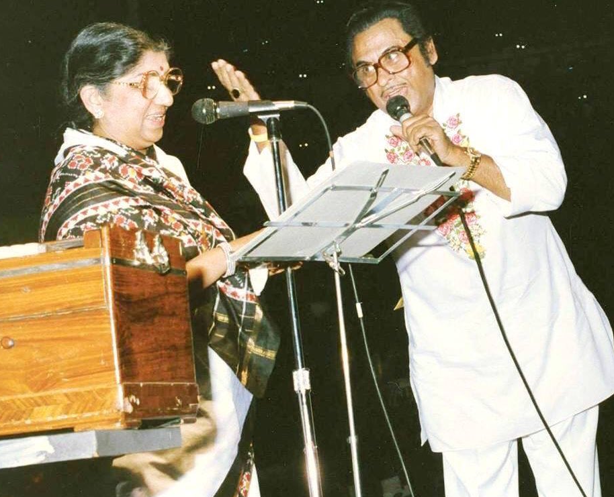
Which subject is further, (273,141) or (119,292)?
(273,141)

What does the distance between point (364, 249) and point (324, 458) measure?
246 cm

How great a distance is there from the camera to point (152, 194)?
2.15 metres

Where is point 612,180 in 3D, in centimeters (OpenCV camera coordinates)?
(225, -50, 521)

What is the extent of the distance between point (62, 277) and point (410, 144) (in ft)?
3.70

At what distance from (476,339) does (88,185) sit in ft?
4.56

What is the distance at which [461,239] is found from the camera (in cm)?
251

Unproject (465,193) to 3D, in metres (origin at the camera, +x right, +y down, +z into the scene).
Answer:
(0.57, -0.20, 2.53)

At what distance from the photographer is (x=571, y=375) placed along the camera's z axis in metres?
2.38

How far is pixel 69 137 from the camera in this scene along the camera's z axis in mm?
2297

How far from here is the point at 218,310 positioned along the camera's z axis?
227 centimetres

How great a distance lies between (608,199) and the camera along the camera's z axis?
5220 mm

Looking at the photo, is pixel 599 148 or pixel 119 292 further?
pixel 599 148

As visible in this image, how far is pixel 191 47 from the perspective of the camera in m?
4.47

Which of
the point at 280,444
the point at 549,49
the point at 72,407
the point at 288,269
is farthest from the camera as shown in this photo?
the point at 549,49

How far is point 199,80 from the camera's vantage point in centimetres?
444

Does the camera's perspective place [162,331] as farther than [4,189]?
No

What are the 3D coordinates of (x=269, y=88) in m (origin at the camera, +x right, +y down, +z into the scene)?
(-0.26, -1.10, 4.84)

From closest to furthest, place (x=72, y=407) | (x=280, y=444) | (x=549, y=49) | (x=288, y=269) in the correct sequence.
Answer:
(x=72, y=407)
(x=288, y=269)
(x=280, y=444)
(x=549, y=49)

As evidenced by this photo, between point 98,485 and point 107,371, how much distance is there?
1.05 m

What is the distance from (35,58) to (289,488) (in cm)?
294

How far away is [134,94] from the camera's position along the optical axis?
234 centimetres

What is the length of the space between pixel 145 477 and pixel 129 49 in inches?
54.0
